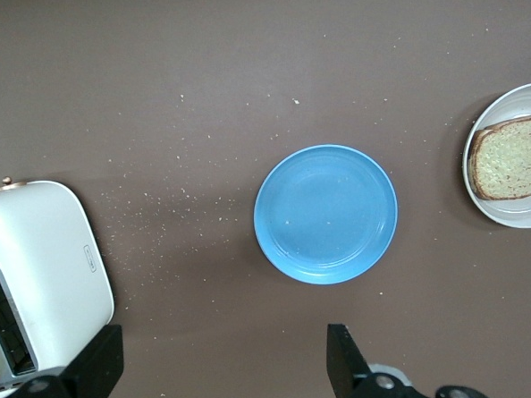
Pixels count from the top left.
need to line the fingers up with the blue plate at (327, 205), which way, left or right?
Right.

need to line the fingers up with the toaster, which way, left or right?
Left.

Report the distance the blue plate lies ahead of the fingertips along the gripper's heading. A rough figure will do.
About 0.33 m.

